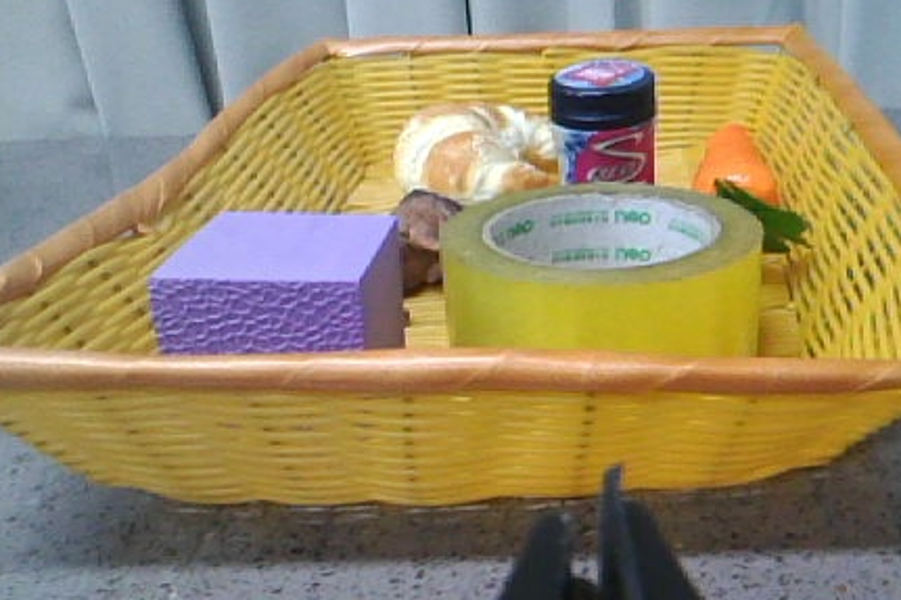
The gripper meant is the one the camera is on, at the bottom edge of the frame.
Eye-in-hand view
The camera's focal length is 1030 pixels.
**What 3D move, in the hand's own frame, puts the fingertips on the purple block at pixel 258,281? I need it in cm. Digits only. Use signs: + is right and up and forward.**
-9.6, -2.6, 18.3

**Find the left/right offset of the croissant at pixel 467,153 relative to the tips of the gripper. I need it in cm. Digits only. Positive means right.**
-5.7

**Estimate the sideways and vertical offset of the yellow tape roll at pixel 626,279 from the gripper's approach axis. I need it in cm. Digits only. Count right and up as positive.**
1.1, -2.9

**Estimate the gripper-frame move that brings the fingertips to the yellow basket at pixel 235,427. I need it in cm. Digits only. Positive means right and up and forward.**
-9.5, -5.6, 14.9

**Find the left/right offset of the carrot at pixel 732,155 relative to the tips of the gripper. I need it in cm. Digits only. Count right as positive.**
6.6

